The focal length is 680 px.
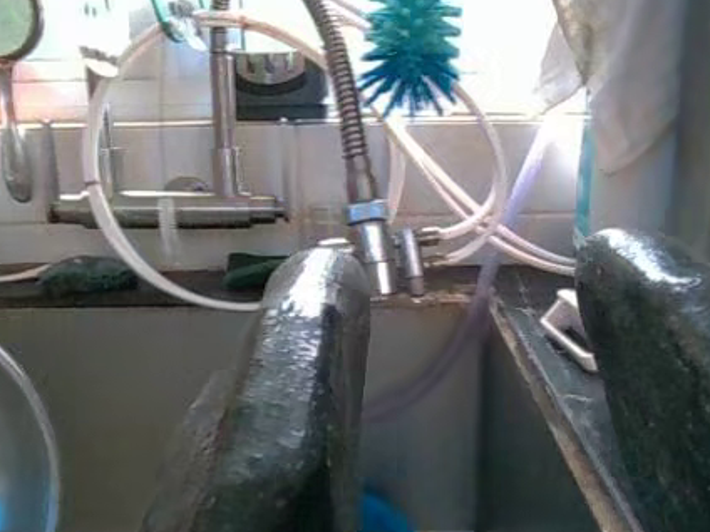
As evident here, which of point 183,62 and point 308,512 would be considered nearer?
point 308,512

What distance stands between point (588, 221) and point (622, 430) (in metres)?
0.377

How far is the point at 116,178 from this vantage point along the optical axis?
20.93 inches

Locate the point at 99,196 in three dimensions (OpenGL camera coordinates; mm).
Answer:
(-190, 52, -512)

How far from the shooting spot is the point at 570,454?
10.92 inches

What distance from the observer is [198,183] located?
22.04 inches

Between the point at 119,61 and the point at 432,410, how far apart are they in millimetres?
356

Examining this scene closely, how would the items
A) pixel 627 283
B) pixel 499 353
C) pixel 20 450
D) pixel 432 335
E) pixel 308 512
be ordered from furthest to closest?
pixel 432 335 → pixel 499 353 → pixel 20 450 → pixel 627 283 → pixel 308 512

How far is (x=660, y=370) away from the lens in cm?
6.9

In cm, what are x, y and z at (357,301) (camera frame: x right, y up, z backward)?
(0.0, -0.4, -8.2)

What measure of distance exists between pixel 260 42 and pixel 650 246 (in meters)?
0.509

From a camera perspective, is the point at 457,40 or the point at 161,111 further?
the point at 161,111

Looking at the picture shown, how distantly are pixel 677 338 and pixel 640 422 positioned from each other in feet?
0.044

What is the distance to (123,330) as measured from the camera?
1.733ft

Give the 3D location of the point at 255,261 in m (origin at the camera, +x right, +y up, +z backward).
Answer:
(-0.081, 0.003, -0.549)

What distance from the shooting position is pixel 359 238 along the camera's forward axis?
35.7cm

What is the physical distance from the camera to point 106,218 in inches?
20.09

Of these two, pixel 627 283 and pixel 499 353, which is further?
pixel 499 353

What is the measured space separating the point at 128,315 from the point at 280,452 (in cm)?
49.8

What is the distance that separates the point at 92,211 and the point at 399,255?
0.269 metres

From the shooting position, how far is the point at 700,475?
0.062m

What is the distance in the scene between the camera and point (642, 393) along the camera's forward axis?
0.073 meters

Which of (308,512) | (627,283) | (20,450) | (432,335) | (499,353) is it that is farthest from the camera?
(432,335)
